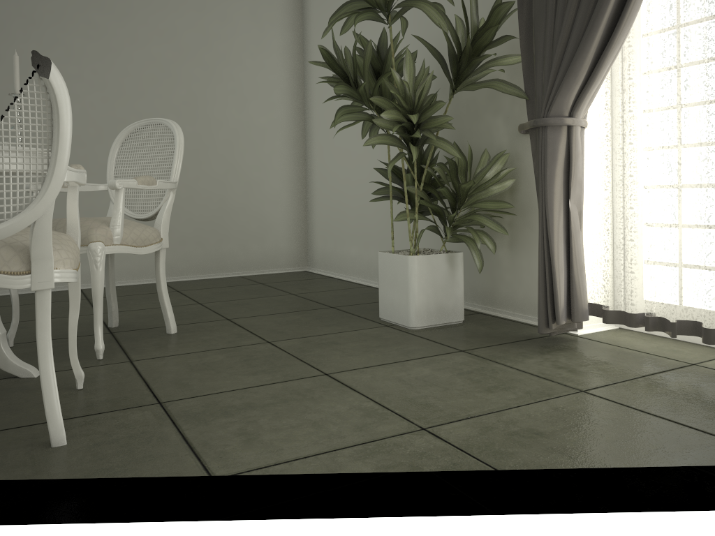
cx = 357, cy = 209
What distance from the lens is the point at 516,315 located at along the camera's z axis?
3.14 meters

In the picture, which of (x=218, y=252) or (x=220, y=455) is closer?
(x=220, y=455)

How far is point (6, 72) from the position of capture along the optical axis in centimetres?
431

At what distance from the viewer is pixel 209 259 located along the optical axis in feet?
16.5

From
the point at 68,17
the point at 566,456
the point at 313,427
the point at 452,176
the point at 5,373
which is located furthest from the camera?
the point at 68,17

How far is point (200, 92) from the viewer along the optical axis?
196 inches

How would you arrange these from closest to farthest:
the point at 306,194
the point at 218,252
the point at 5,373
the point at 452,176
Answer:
the point at 5,373 < the point at 452,176 < the point at 218,252 < the point at 306,194

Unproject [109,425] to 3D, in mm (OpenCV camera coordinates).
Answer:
(-709, 617, 1762)

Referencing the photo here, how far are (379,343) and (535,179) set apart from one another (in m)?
1.02

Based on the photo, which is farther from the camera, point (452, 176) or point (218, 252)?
point (218, 252)

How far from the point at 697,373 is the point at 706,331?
0.49 feet

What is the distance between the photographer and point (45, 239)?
5.27ft

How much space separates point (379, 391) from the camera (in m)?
2.02

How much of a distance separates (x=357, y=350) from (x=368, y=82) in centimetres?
127

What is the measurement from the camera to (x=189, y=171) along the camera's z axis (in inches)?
194

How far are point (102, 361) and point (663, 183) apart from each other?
90.8 inches

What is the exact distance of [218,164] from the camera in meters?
5.04

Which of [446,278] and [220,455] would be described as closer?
[220,455]

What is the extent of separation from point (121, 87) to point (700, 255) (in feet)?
13.3

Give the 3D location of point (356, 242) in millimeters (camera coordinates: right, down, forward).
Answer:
(-8, 246, 4626)

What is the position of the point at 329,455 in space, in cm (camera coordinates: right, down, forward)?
(-7, 61, 153)

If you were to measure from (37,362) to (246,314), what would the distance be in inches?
45.5

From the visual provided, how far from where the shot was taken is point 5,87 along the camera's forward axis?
4.31m
